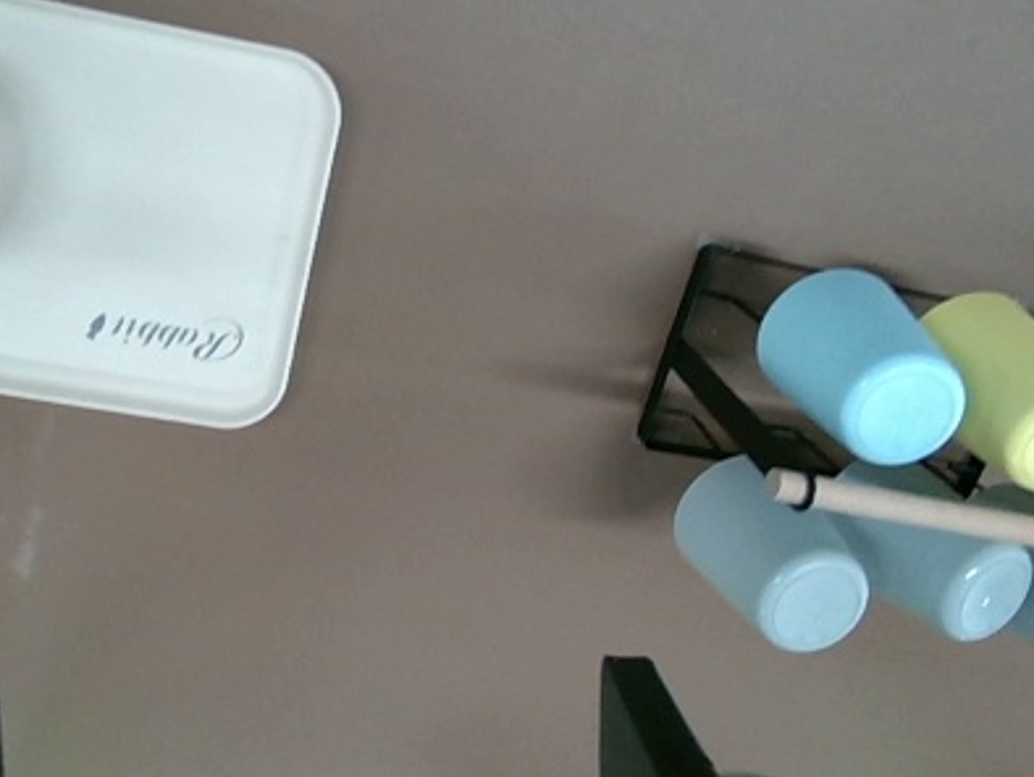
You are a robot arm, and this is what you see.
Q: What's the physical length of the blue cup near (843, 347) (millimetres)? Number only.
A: 100
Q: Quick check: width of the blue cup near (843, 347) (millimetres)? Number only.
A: 66
